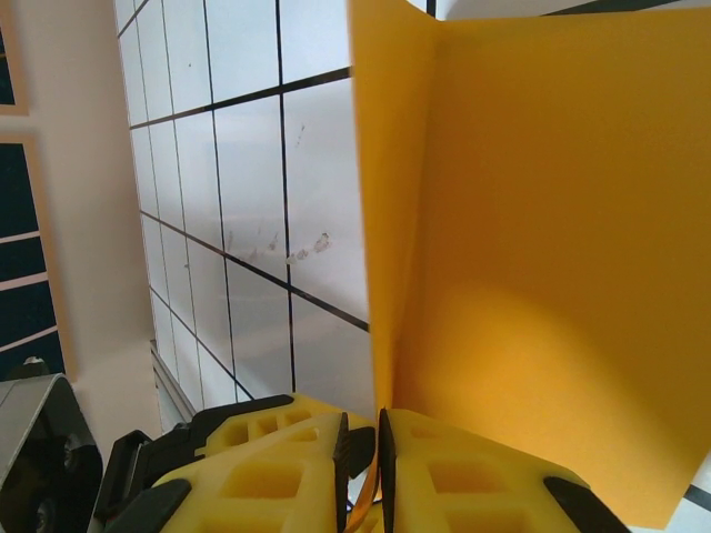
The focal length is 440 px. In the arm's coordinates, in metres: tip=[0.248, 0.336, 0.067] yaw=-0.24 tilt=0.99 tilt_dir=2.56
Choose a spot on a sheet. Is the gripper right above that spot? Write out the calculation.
Sheet: pixel (544, 255)
Going straight down, the gripper lands at: (519, 371)
Gap right in the image ≈ 0.006 m
Gap up in the image ≈ 0.033 m
Image right, in the arm's axes = (cos(yaw), sin(yaw)) = (cos(-0.24), sin(-0.24)) = (0.971, -0.238)
Image up, in the arm's axes = (-sin(yaw), cos(yaw)) = (0.238, 0.971)
Move = gap right · image right + gap up · image up = 0.006 · (0.971, -0.238) + 0.033 · (0.238, 0.971) = (0.014, 0.031) m
Goal = tip + move = (0.248, 0.336) + (0.014, 0.031) = (0.262, 0.367) m
Distance to move = √(0.014² + 0.031²) = 0.034 m
Lined up (within 0.02 m)? 0.034 ≥ 0.02, so no
